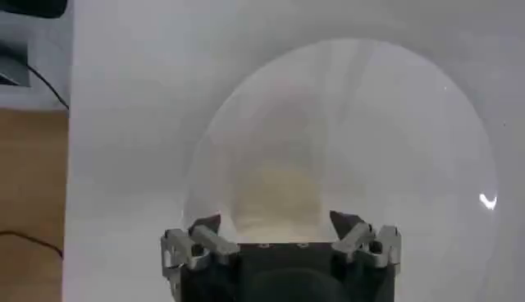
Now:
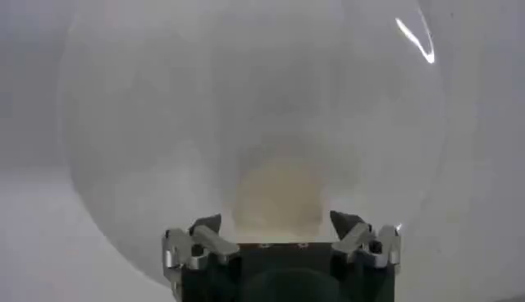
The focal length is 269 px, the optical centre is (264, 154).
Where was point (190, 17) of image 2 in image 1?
[293, 122]
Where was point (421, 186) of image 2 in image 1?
[470, 278]
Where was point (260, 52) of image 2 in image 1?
[344, 154]
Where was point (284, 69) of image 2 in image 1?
[362, 168]
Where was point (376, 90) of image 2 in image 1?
[437, 190]
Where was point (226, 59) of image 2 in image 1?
[316, 157]
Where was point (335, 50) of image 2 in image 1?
[406, 155]
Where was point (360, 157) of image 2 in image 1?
[418, 248]
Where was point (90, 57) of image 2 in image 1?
[212, 154]
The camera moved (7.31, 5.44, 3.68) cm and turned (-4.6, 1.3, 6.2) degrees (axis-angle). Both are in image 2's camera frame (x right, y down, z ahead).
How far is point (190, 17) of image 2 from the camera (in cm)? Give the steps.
Same point in image 1: (293, 122)
Lens distortion: small
Without the rotation = (293, 122) rotated by (4.6, -1.3, -6.2) degrees = (282, 97)
Shift in x = 282 - 190 = 92 px
Pixels from centre = 282 - 264 = 18 px
Depth = (focal length * move right - pixels from centre * move ahead) / shift = (269 * 7.31 - 18 * 3.68) / 92 = (1966.39 - 66.24) / 92 = 1900.15 / 92 = 20.7 cm
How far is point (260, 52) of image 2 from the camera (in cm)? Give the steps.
Same point in image 1: (344, 154)
Lens distortion: small
Without the rotation = (344, 154) rotated by (4.6, -1.3, -6.2) degrees = (336, 124)
Shift in x = 336 - 260 = 76 px
Pixels from centre = 336 - 264 = 72 px
Depth = (focal length * move right - pixels from centre * move ahead) / shift = (269 * 7.31 - 72 * 3.68) / 76 = (1966.39 - 264.96) / 76 = 1701.43 / 76 = 22.4 cm
